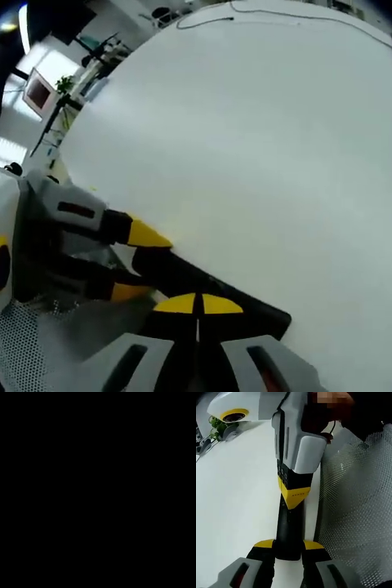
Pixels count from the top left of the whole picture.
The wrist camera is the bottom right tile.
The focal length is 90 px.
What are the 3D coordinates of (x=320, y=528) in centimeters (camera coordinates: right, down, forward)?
(4.5, 6.3, 12.9)

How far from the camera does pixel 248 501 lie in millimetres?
148

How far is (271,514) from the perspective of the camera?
0.138 metres

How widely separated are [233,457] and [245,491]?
0.548ft

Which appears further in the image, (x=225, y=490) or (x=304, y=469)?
(x=225, y=490)

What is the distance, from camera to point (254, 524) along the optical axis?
127 mm

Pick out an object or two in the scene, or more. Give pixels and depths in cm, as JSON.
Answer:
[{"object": "remote", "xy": [288, 530], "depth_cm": 11.3}]

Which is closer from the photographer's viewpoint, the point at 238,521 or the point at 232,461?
the point at 238,521

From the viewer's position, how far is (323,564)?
4.7cm

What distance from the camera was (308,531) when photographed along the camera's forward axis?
0.125m

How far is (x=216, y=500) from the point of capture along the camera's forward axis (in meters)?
0.145

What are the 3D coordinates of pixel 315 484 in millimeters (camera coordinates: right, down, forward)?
(44, -12, 172)

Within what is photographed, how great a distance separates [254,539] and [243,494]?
0.093 metres

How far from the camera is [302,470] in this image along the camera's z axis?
0.208ft

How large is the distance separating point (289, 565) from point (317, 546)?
6.4 centimetres

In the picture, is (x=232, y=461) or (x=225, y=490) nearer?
(x=225, y=490)

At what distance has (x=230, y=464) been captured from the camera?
0.207 m

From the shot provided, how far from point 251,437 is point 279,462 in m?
0.330
